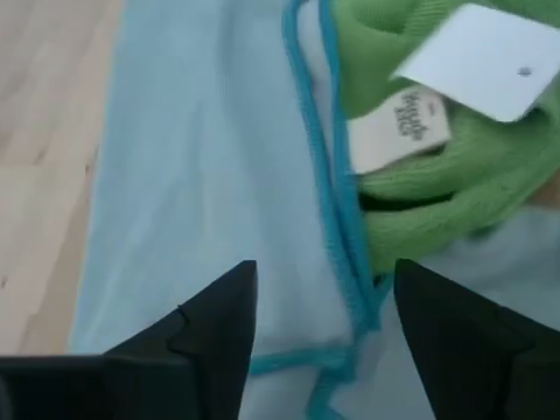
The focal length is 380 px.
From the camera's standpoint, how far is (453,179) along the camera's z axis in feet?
0.418

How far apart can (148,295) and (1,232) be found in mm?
136

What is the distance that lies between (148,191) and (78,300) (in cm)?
7.1

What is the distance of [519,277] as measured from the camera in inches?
5.12

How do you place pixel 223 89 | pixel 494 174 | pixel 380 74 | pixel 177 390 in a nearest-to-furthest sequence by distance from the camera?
pixel 177 390
pixel 494 174
pixel 380 74
pixel 223 89

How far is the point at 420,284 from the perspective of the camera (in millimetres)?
87

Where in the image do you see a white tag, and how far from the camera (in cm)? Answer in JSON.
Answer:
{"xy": [489, 58], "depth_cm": 12.7}

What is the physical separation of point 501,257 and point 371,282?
4.9 centimetres

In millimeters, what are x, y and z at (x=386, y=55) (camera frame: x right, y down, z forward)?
(47, -68, 164)

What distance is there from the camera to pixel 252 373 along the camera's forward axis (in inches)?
5.57

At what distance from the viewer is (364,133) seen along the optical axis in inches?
5.70

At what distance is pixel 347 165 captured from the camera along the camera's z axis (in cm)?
14.4

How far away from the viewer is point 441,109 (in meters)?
0.129

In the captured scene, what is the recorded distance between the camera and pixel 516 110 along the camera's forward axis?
0.116 m

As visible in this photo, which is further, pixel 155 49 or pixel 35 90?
pixel 35 90

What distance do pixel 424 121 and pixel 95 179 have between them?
20.3 centimetres

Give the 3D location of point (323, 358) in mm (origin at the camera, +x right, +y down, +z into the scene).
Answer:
(16, 55, 137)

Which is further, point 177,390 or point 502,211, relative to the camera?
point 502,211
